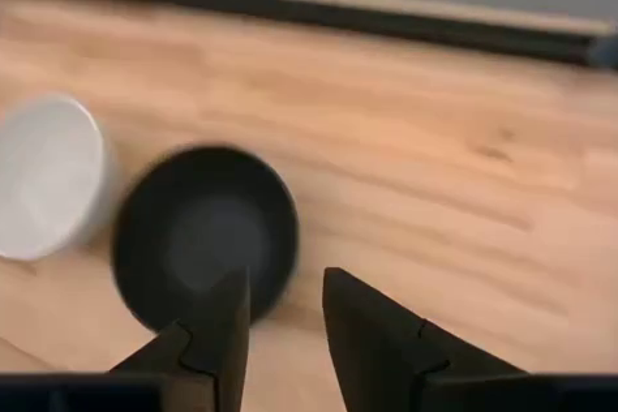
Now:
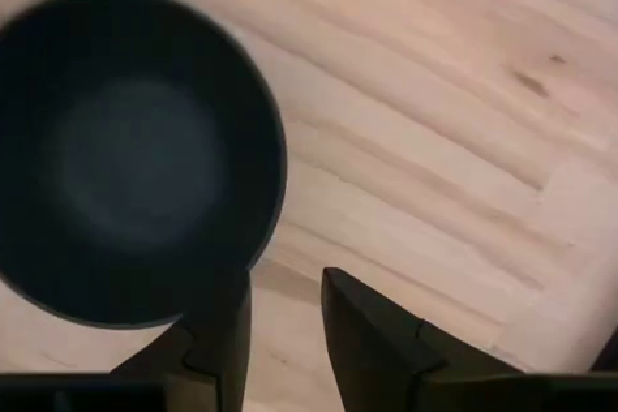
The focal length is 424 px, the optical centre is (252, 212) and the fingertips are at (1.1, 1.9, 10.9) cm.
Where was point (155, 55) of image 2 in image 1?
[226, 179]
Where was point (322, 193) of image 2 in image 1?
[352, 257]
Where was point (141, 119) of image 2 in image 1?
[219, 219]
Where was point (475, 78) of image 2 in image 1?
[447, 159]
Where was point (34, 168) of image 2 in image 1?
[156, 257]
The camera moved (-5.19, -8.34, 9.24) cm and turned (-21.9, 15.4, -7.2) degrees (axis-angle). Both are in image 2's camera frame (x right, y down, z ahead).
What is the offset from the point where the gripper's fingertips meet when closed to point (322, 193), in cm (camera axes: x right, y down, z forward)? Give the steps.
Match in image 1: (352, 257)
Lens distortion: small
Without the rotation = (352, 257) rotated by (21.9, -15.4, 7.2) degrees = (240, 97)
Shift in y = 97 - 193 = -96 px
Pixels from centre = 97 - 212 = -115 px
Depth = (focal length * move down - pixels from centre * move ahead) / shift = (424 * (-8.34) - (-115) * 9.24) / (-96) = (-3536.16 - (-1062.6)) / (-96) = -2473.56 / (-96) = 25.8 cm
Right of the camera = (x - centre x) * depth / focal length = (322 - 252) * 25.8 / 424 = 4.3 cm
Down from the camera = (y - centre y) * depth / focal length = (193 - 212) * 25.8 / 424 = -1.2 cm
Offset = (right, down, depth) - fingertips = (4.3, -1.2, 25.8) - (1.1, 1.9, 10.9) = (3.2, -3.1, 14.9) cm
Between the fingers? no
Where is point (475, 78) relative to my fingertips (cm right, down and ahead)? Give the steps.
Match in image 1: (447, 159)
Lens distortion: small
Without the rotation = (447, 159) rotated by (21.9, -15.4, 7.2) degrees = (350, 10)
Shift in x = 350 - 475 = -125 px
Pixels from centre = 350 - 252 = 98 px
Depth = (focal length * move right - pixels from centre * move ahead) / shift = (424 * (-5.19) - 98 * 9.24) / (-125) = (-2200.56 - 905.52) / (-125) = -3106.08 / (-125) = 24.8 cm
Right of the camera ≈ 13.2 cm
Down from the camera ≈ -7.9 cm
Offset = (right, down, depth) - fingertips = (13.2, -7.9, 24.8) - (1.1, 1.9, 10.9) = (12.1, -9.8, 13.9) cm
Between the fingers? no
